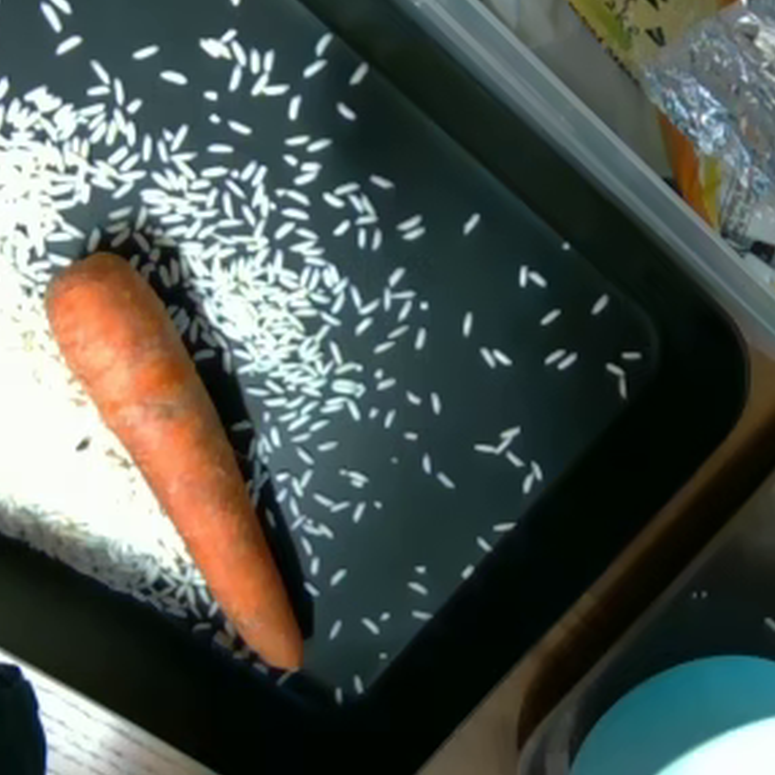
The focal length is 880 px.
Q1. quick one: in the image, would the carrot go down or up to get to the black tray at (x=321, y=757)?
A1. down

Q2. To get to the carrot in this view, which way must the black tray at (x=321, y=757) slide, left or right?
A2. left

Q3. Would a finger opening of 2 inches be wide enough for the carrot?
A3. Yes

